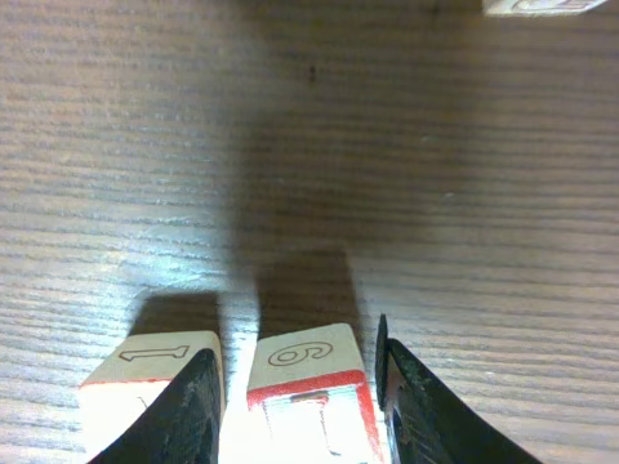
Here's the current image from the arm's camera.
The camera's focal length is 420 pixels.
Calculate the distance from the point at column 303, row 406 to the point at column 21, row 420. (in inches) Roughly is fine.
4 in.
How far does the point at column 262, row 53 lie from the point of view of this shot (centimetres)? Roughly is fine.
12 cm.
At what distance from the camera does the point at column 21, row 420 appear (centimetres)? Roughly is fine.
13 cm.
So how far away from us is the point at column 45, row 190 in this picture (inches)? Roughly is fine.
5 in.
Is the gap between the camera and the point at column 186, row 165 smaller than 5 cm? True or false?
False.
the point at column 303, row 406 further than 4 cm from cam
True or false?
True.
